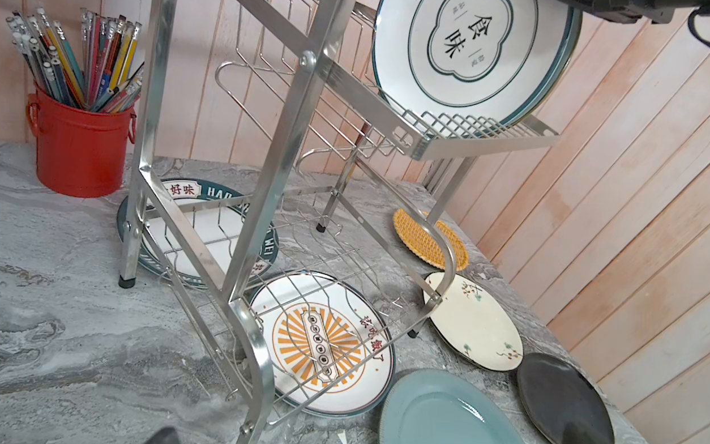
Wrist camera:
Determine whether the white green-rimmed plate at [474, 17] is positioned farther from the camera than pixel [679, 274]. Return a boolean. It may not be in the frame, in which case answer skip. False
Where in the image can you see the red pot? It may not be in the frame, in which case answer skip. [82, 153]
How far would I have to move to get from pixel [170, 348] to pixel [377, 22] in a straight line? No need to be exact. Approx. 15 inches
